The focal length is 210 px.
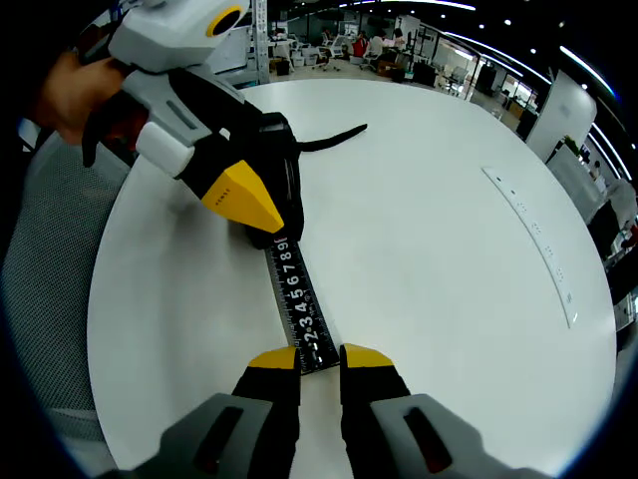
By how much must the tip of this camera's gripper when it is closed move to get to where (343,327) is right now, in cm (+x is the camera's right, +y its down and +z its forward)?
(0.9, -0.7, 0.8)

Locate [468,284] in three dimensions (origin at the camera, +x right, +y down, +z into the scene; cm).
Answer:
(12.8, 3.4, 15.3)

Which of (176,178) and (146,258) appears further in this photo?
(146,258)

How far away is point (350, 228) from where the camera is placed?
6.96 inches

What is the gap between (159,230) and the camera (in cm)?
16.7

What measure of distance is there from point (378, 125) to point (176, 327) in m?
0.36

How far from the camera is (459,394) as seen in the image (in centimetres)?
10.5

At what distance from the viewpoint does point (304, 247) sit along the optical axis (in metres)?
0.17

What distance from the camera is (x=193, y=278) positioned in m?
0.14

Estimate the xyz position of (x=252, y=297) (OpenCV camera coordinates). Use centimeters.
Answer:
(-5.1, 3.7, 14.1)

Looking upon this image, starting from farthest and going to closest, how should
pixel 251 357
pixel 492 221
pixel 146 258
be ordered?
pixel 492 221 → pixel 146 258 → pixel 251 357

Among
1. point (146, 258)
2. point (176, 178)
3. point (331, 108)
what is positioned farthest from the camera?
point (331, 108)

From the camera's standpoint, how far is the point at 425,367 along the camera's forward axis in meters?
0.12

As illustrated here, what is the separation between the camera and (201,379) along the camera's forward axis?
4.14 inches

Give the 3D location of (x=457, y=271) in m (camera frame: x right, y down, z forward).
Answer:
(0.118, 0.023, 0.160)

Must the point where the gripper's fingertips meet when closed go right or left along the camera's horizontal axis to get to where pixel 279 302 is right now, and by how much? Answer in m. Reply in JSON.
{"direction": "left", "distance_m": 0.033}

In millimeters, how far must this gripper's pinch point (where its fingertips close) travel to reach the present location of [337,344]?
6

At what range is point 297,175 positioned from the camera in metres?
0.14

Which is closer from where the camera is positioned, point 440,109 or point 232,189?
point 232,189

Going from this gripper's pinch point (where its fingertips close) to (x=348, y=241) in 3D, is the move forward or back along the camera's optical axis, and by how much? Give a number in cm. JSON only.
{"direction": "forward", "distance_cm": 4.4}

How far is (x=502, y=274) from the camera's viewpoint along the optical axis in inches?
6.30

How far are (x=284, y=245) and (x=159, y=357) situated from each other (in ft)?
0.45

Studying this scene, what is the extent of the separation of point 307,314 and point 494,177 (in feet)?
1.20

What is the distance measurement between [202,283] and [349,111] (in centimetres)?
34.8

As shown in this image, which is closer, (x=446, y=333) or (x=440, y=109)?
(x=446, y=333)

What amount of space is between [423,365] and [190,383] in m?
0.17

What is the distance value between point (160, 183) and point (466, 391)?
392mm
